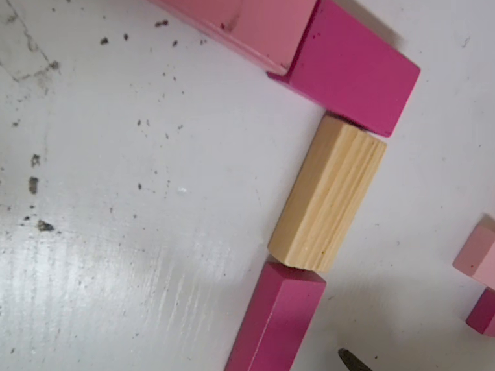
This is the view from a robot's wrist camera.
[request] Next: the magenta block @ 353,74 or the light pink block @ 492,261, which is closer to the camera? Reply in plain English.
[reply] Weighing the magenta block @ 353,74 against the light pink block @ 492,261 for camera distance, the nearer is the magenta block.
